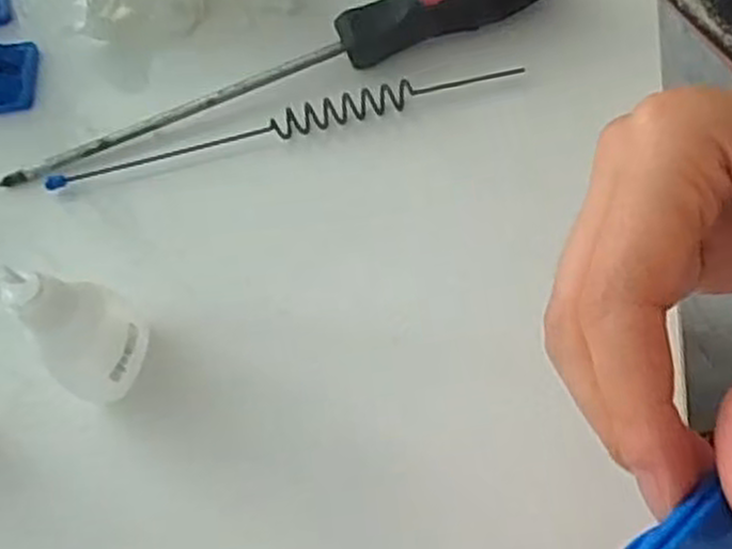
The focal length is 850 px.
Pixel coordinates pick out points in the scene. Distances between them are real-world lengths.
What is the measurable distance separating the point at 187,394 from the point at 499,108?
163mm

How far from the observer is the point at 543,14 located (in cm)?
34.8

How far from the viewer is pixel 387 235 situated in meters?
0.332

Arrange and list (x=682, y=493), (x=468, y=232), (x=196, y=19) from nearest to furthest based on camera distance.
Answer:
(x=682, y=493), (x=468, y=232), (x=196, y=19)

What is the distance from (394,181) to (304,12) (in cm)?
9.7

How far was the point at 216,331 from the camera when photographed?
32.2 cm

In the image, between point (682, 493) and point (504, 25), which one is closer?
point (682, 493)

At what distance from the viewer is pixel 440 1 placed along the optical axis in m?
0.334

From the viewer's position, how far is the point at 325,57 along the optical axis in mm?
350

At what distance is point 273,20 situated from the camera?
1.243ft

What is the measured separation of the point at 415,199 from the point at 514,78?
0.065 meters

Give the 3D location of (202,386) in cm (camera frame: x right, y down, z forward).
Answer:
(-5.6, 3.9, 31.1)

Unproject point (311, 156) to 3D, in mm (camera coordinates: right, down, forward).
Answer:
(-20, -48, 342)

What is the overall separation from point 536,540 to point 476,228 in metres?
0.120

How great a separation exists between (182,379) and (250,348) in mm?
26

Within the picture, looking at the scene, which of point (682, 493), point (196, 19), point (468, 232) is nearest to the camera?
point (682, 493)

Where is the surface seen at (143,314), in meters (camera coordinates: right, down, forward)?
(-0.080, 0.014, 0.323)

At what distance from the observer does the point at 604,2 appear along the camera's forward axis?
0.349 m

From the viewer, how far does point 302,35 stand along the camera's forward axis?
1.256 ft

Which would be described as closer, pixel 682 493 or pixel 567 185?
pixel 682 493

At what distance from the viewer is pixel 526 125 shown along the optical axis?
337 mm

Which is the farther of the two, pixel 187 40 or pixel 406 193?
pixel 187 40
